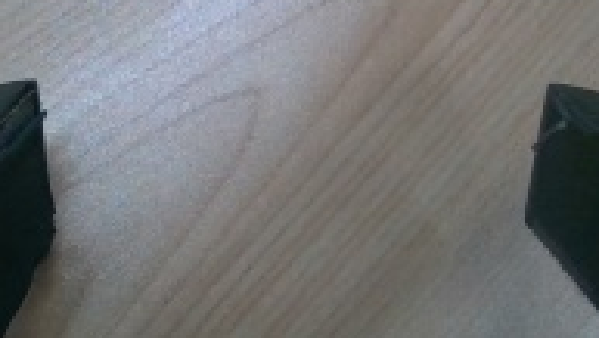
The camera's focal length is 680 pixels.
Give me the range from the camera to the spot at (x=144, y=181). Measure in centimetres.
10.8 centimeters
How far into the scene is the spot at (x=166, y=32), counting from the camera (centimetres)?
11.5 centimeters
How far is the spot at (x=234, y=336) from where the picture was taken (centimetres)?
10.5 centimeters
How far away does the spot at (x=69, y=75) sit from the point where this was shot (centimetres)?
10.9 centimeters
Is the spot at (x=563, y=169) less than 20 centimeters out from the lens?
yes
between the spot at (x=578, y=187) and the spot at (x=414, y=215) which is further from camera
the spot at (x=414, y=215)
